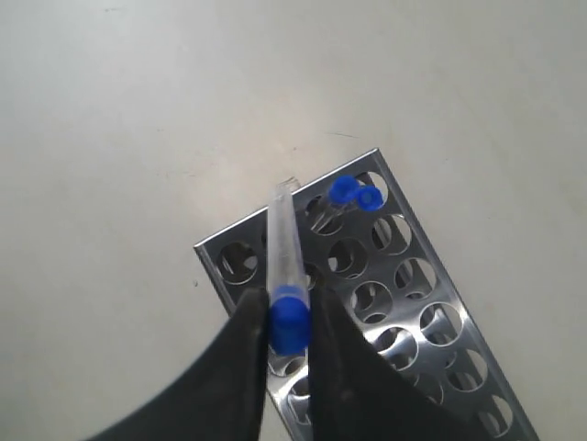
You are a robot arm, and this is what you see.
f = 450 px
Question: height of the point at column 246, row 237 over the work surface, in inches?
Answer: 3.3in.

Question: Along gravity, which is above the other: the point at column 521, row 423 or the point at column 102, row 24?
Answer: The point at column 521, row 423.

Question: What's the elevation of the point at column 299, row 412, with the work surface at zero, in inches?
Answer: 3.3in.

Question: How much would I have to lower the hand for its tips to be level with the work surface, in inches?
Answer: 7.6in.

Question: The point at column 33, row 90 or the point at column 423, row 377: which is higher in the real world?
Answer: The point at column 423, row 377.

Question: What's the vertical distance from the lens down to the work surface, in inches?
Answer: 12.4in.

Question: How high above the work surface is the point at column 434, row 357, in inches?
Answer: 3.3in.

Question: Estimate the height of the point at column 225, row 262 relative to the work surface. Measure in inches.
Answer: 3.2in.

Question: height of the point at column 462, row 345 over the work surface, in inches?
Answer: 3.4in.

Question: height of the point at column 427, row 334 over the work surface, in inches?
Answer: 3.2in.

